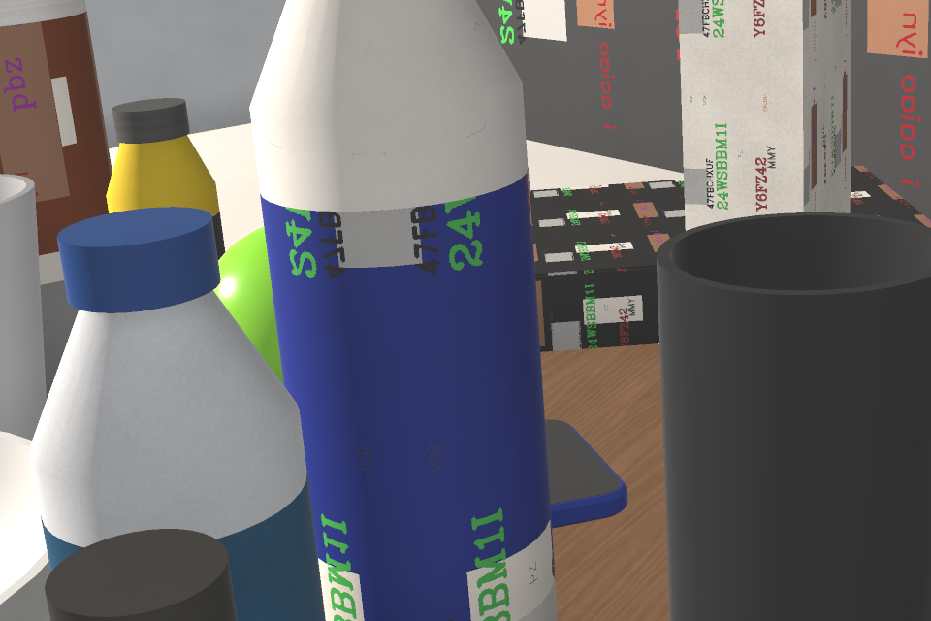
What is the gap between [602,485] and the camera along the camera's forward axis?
45.6cm

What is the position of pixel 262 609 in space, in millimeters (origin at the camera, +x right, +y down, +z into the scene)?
(-40, 59, 282)

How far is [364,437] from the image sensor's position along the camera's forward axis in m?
0.344

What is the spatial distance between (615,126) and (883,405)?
28.85 inches

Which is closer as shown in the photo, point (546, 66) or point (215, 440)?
point (215, 440)

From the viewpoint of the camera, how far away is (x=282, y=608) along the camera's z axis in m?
0.286

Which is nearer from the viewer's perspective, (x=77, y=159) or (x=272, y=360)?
(x=272, y=360)

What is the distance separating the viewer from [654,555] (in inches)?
16.77

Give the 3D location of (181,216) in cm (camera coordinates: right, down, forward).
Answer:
(-5.7, -1.9, 28.2)

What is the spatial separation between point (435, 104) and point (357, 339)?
5.9 cm

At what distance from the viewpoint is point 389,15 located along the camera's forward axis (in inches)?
12.66

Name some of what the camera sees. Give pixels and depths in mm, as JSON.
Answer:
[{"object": "bottle", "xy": [173, 414], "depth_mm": 268}]

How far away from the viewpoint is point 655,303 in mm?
597

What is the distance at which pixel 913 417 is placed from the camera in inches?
11.73

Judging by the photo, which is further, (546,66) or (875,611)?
(546,66)

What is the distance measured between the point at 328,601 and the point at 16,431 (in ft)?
0.646

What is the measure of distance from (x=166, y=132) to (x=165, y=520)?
331 millimetres

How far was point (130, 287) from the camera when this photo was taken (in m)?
0.266
